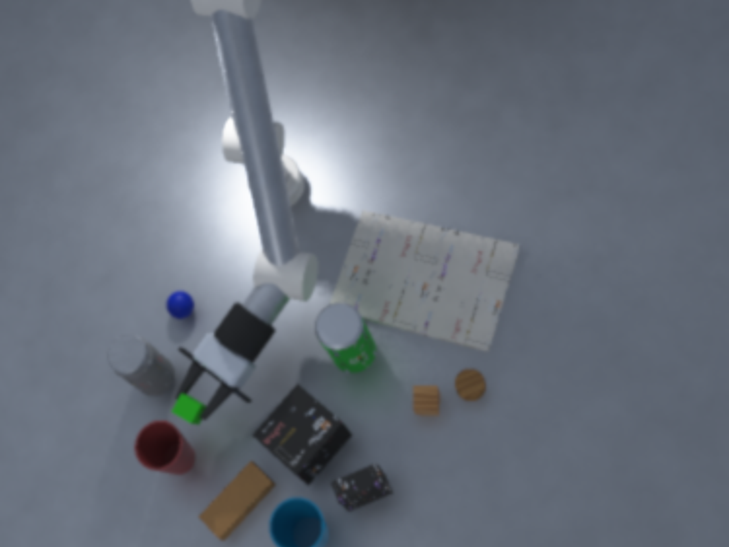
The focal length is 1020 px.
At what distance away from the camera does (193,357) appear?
1.382 metres

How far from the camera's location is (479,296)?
1.460m

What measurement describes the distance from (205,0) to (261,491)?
656 millimetres

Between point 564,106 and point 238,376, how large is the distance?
638mm

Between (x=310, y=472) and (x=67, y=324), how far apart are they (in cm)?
47.7

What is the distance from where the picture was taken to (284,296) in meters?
1.381

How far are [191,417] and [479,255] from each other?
1.541 feet

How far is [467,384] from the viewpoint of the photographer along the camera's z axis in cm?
140.1

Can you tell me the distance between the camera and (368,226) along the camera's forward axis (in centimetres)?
153.0

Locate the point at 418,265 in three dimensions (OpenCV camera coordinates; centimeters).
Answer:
(7.8, -1.1, 149.3)

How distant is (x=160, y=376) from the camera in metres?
1.447

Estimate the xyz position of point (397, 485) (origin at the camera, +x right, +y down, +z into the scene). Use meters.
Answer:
(0.044, 0.288, 1.390)

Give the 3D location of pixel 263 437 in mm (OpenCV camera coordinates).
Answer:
(-137, 221, 1367)

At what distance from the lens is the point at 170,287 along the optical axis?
155.9 cm

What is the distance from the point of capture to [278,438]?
136.2 centimetres

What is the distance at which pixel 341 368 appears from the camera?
57.05 inches
